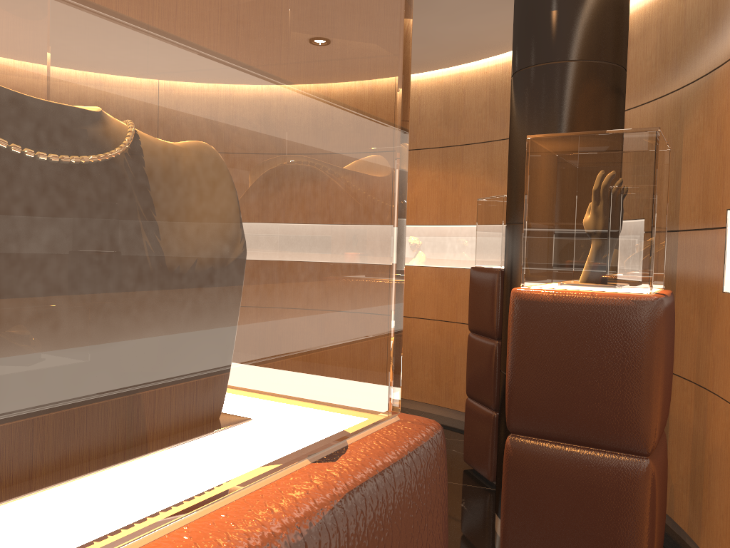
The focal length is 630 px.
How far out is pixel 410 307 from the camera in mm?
6319

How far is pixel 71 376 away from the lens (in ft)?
0.71

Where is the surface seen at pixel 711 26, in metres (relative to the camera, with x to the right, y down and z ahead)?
(1.84, -1.32, 3.36)

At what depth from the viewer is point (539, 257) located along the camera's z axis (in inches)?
81.3

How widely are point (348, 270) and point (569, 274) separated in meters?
1.78

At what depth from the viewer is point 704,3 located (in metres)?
3.45

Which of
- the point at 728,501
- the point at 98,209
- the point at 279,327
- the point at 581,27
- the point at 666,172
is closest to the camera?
the point at 98,209

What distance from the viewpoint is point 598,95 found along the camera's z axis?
10.7 ft

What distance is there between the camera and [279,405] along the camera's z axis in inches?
12.5

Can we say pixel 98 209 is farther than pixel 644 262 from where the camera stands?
No

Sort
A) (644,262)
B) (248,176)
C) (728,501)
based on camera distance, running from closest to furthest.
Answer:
1. (248,176)
2. (644,262)
3. (728,501)

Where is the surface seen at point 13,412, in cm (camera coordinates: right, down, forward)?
(-11, 4, 20)

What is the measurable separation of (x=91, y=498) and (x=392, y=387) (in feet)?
0.76

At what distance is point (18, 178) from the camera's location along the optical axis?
0.20 metres

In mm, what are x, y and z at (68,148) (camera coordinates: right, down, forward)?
(-99, -42, 211)

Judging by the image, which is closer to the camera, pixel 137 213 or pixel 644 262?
pixel 137 213

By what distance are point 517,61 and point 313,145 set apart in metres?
3.43

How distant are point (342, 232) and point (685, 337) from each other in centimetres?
369

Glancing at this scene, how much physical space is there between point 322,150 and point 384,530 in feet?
0.68

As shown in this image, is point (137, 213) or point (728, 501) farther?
point (728, 501)

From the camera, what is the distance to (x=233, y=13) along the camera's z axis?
0.28 m

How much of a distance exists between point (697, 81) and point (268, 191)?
3.85 meters

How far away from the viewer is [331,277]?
355mm
